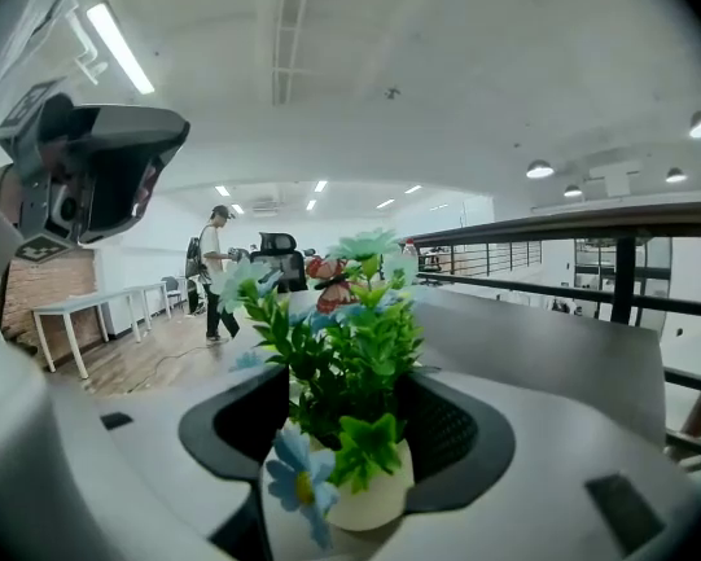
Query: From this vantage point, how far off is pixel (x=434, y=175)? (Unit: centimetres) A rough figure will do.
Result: 334
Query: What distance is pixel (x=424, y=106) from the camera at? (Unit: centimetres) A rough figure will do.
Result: 269
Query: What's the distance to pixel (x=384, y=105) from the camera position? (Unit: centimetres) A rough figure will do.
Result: 262
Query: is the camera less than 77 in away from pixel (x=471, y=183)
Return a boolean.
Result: false
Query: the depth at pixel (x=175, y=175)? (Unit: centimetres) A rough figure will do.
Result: 206
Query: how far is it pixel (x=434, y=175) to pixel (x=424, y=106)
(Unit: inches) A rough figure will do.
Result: 51
